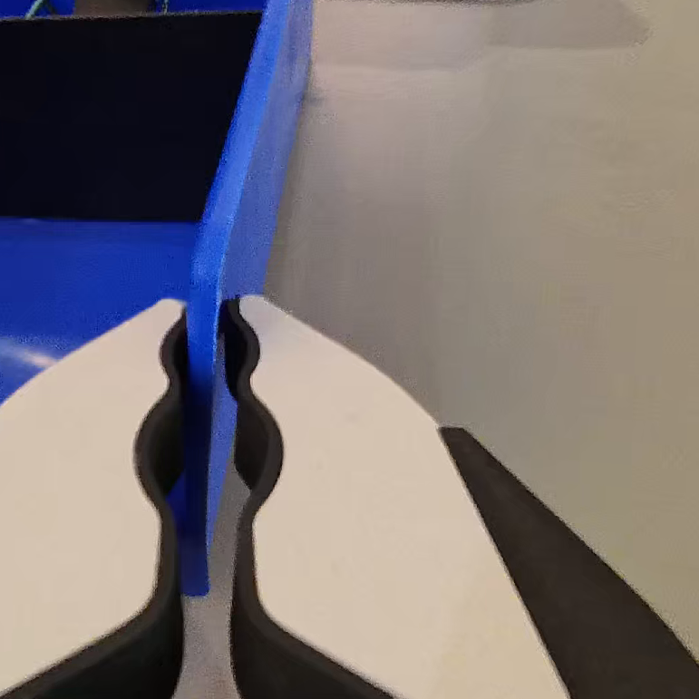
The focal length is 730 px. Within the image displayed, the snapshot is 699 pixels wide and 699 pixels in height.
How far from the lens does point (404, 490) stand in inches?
3.46

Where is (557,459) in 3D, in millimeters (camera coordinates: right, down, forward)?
(56, 32, 225)

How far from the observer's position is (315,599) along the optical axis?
0.073 m

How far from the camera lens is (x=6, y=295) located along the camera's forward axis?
23.2cm

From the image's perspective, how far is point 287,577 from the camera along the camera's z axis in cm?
7.5

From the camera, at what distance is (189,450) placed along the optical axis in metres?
0.129

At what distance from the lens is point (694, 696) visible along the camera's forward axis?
0.071m

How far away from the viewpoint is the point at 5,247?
0.814 feet

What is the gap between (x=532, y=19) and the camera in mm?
363

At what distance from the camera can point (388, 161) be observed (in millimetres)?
304
